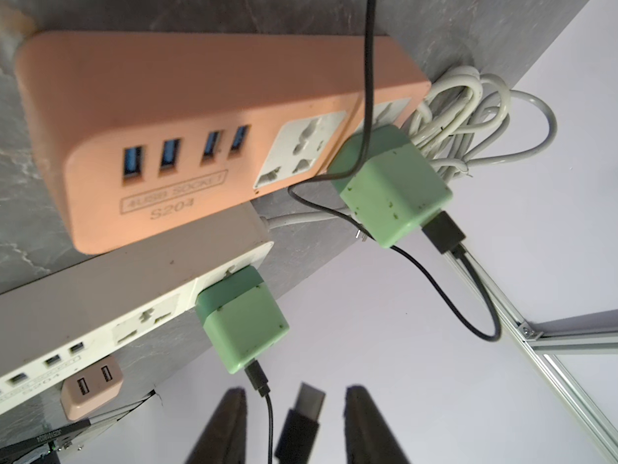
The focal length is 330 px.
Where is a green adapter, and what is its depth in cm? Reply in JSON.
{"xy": [397, 193], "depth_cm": 13.9}
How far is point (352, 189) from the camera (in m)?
0.15
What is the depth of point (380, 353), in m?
0.73
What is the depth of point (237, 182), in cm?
11.9
